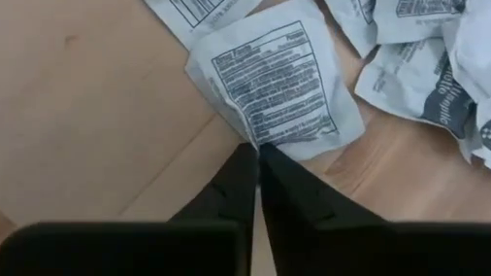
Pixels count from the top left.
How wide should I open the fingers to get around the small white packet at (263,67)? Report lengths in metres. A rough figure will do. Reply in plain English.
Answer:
In reality, the small white packet at (263,67) is 0.03 metres wide.
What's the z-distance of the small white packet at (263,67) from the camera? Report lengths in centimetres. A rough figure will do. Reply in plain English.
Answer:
The small white packet at (263,67) lies at roughly 8 centimetres from the camera.
